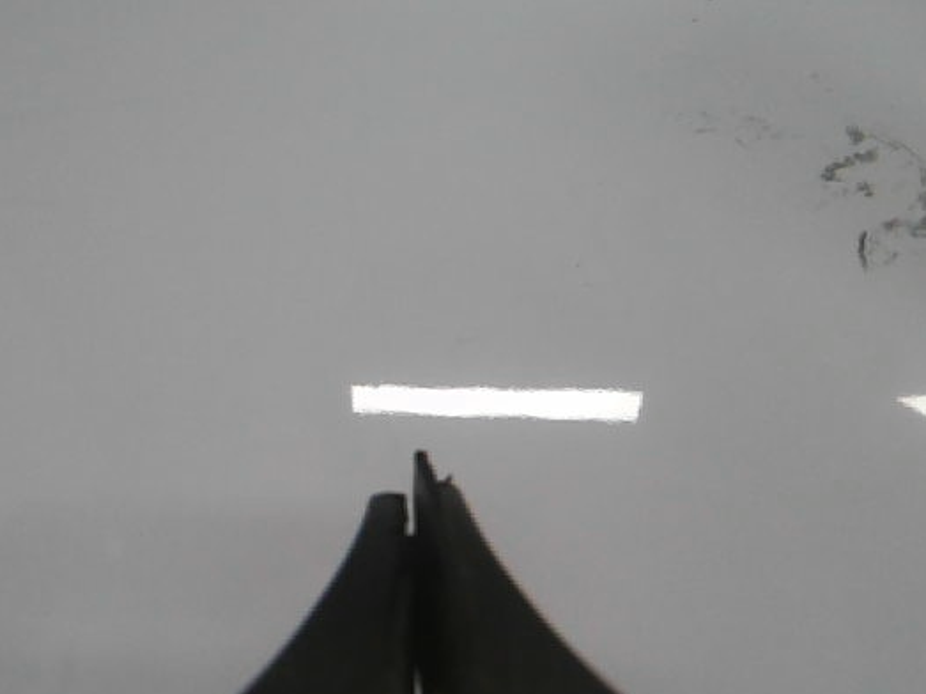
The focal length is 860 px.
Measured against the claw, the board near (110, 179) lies left.
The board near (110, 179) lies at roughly 34.1 cm from the camera.
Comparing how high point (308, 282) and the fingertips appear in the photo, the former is higher.
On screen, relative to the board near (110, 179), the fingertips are lower.
